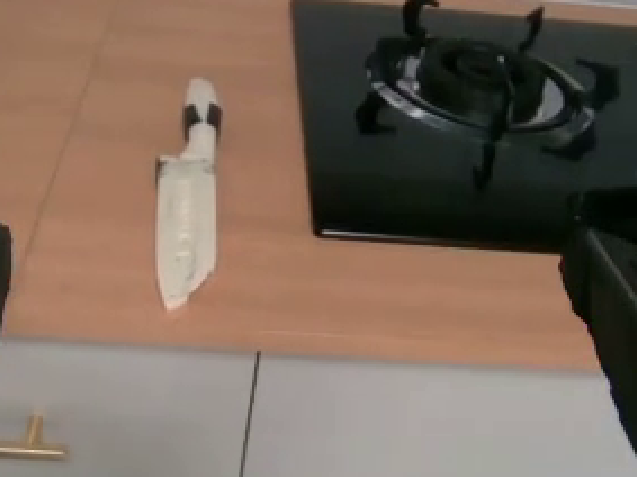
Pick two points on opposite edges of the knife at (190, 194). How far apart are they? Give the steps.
Actual size ≈ 4.3 cm
Endpoints: (155, 193), (214, 195)
Size in the image = √((214 - 155)² + (195 - 193)²) = 59 px
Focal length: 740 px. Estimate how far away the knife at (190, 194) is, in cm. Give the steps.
Depth = focal length · actual size / size in the image = 740 · 4.3 / 59 = 53.9 cm
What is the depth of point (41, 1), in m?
0.779
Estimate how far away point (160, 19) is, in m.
0.774
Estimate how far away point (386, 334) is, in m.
0.480
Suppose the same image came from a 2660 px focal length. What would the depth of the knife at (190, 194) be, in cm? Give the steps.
Depth = focal length · actual size / size in the image = 2660 · 4.3 / 59 = 193.9 cm
